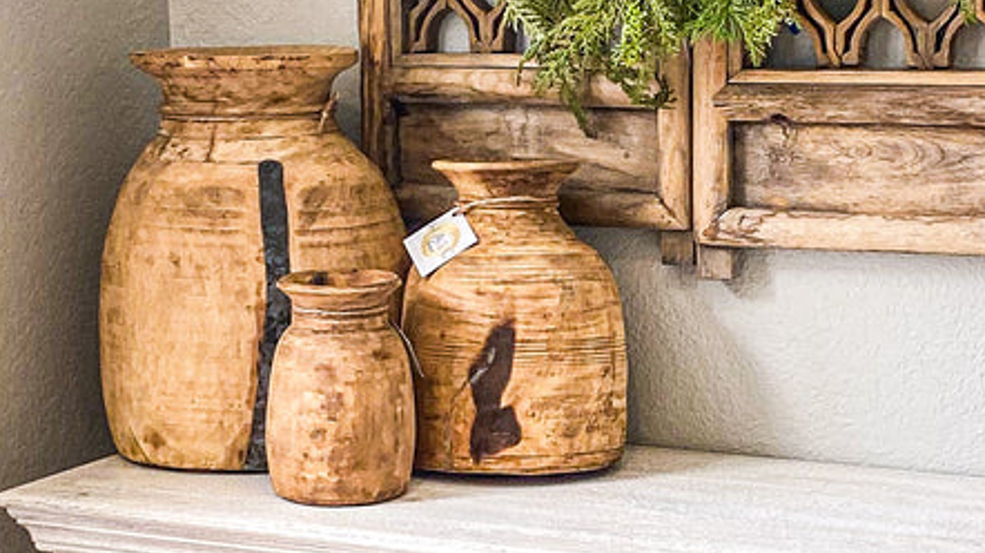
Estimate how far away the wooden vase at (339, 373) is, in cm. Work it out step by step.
Edges: (340, 272), (339, 505)
Real span: about 21.1 cm
Apparent span = sqrt((340 - 339)^2 + (505 - 272)^2) = 233 px
Focal length: about 2300 px
Depth = focal length * real span / apparent span = 2300 * 21.1 / 233 = 208.3 cm
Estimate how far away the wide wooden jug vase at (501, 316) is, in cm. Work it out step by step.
Edges: (513, 159), (513, 476)
Real span: about 30.1 cm
Apparent span = 476 - 159 = 317 px
Depth = focal length * real span / apparent span = 2300 * 30.1 / 317 = 218.4 cm
